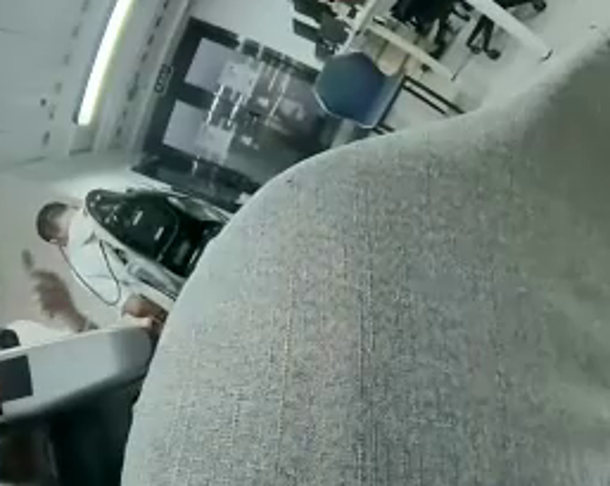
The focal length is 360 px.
1. What depth would a depth sensor at the camera report for the spot at x=297, y=55?
A. 451 centimeters B. 215 centimeters
A
2. Depth reading at the spot at x=307, y=50?
A. 449 centimeters B. 933 centimeters
A
3. Okay, the spot at x=34, y=157 versus the spot at x=297, y=143: which one's closer to the camera?
A. the spot at x=297, y=143 B. the spot at x=34, y=157
B
4. Please report the distance between the lens and the spot at x=224, y=167.
A. 279 centimeters B. 500 centimeters C. 156 centimeters D. 87 centimeters
B
